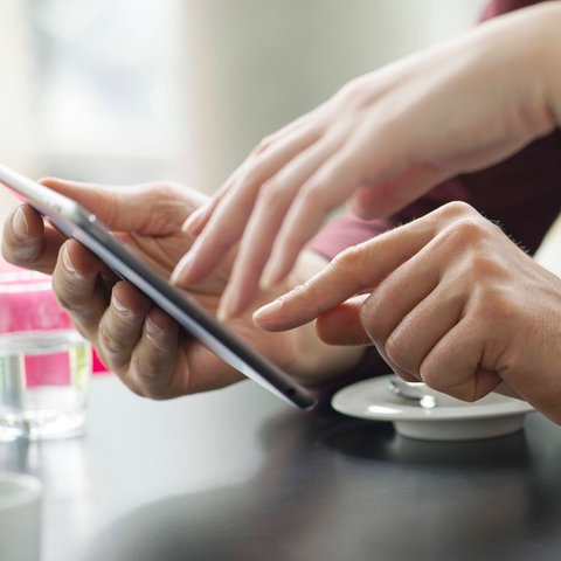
How far does the camera sit from pixel <466, 338>?
A: 1337 mm
B: 2028 mm
C: 882 mm
C
How far does the camera sit from the white saucer at <431, 418>?
A: 1465 mm
B: 706 mm
C: 1017 mm
C
How far does the camera sit from pixel <426, 458>?
A: 698 mm
B: 995 mm
C: 1418 mm
D: 2021 mm
B
How far does the camera sit from pixel <50, 351>?
A: 526 mm
B: 767 mm
C: 1118 mm
C
How far does the camera sit from pixel <547, 345>?
A: 891 mm
B: 3380 mm
C: 1735 mm
D: 458 mm
A
